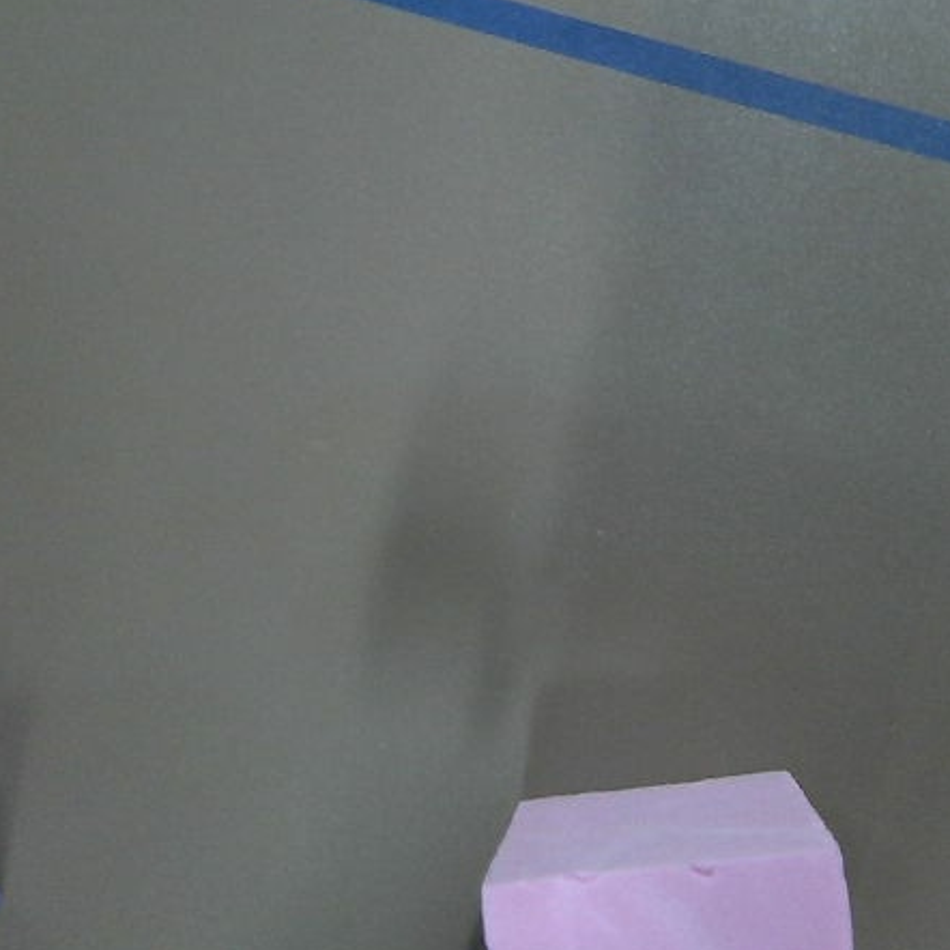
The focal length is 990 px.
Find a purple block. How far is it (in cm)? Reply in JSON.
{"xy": [686, 882], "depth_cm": 17.0}
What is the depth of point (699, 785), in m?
0.23
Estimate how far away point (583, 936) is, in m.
0.17
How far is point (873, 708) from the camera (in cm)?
23.1
